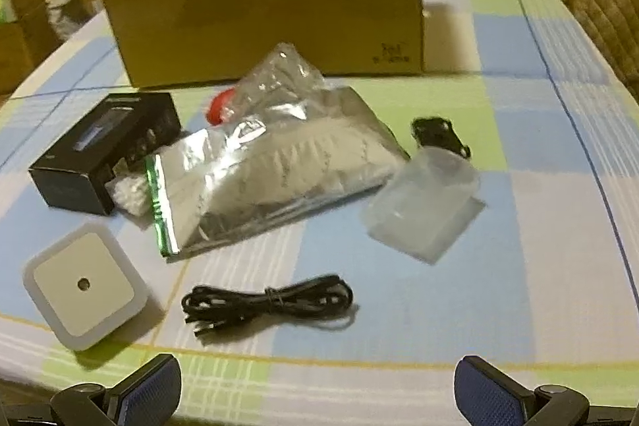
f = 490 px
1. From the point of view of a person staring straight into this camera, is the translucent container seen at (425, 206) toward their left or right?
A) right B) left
B
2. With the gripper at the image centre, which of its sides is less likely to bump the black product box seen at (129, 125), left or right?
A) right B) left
A
